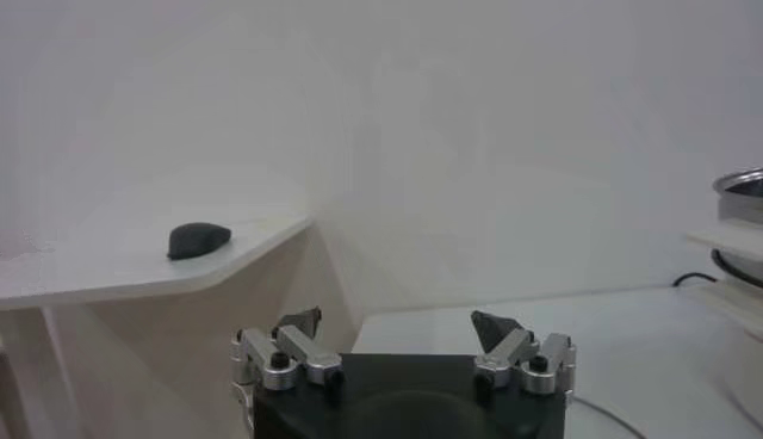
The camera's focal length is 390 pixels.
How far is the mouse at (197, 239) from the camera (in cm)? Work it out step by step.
Physical span ≈ 8.4 cm
Edge pixels: (170, 244), (230, 234)
Apparent span = √((230 − 170)² + (244 − 234)²) = 61 px
Depth = focal length × physical span / apparent span = 390 × 8.4 / 61 = 53.7 cm
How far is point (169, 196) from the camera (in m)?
0.745
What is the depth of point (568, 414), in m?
0.419
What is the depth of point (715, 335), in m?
0.514
